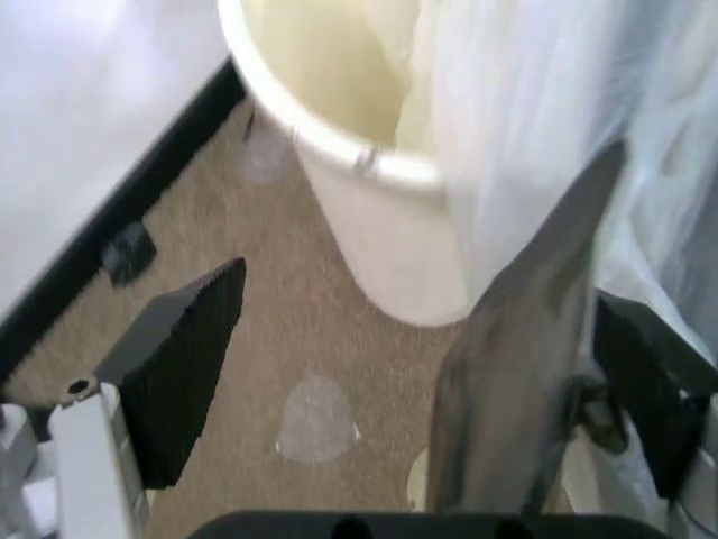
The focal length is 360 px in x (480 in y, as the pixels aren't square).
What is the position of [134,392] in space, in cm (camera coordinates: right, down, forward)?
(-4.5, 1.8, 7.4)

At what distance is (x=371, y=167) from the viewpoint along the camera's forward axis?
154mm

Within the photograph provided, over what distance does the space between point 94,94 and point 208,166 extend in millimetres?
139

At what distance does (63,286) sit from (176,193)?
0.156 metres

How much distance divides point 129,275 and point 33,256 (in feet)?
0.308

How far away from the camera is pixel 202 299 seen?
98 mm

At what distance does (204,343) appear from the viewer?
0.322 feet

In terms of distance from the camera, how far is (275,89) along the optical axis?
0.171m

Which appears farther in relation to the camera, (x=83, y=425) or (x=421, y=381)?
(x=421, y=381)

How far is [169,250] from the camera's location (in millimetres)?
467

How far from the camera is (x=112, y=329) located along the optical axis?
448mm

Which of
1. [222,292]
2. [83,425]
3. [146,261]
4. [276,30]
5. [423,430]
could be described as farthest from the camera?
[146,261]

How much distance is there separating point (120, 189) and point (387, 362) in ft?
1.184

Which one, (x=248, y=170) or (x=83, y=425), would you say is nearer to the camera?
(x=83, y=425)

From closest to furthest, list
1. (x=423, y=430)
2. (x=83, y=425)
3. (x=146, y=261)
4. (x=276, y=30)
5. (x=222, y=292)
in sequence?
(x=83, y=425) → (x=222, y=292) → (x=276, y=30) → (x=423, y=430) → (x=146, y=261)

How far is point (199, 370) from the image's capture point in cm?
9.6

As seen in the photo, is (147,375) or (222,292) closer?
(147,375)

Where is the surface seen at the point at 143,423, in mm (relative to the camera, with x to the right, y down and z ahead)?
(-44, 23, 75)

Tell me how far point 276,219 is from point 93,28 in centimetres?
22.8

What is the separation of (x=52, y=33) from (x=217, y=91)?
0.585 feet

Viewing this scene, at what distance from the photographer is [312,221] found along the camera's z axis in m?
0.454

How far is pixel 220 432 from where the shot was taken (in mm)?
400

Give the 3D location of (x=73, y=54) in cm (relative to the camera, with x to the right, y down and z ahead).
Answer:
(-27.3, -15.8, 35.0)
